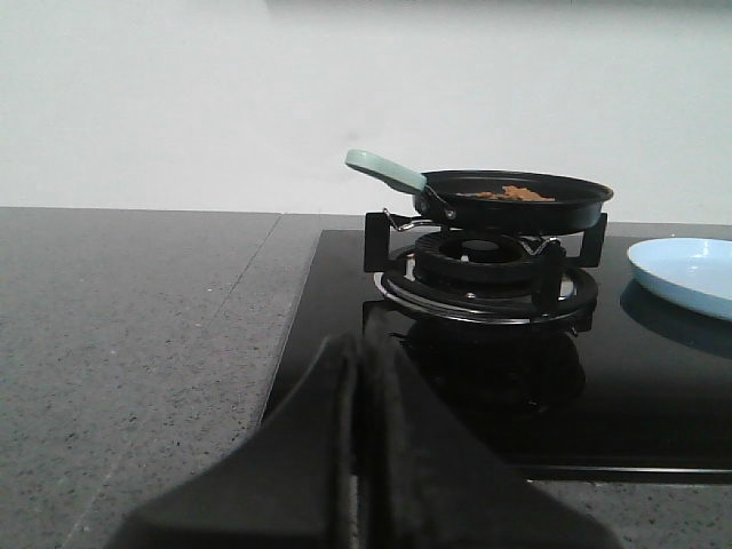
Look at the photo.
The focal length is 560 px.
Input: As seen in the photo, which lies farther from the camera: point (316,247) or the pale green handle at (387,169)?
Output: Point (316,247).
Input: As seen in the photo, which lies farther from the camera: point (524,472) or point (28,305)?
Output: Point (28,305).
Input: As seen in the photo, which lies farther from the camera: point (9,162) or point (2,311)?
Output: Point (9,162).
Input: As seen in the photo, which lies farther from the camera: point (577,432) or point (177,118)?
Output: Point (177,118).
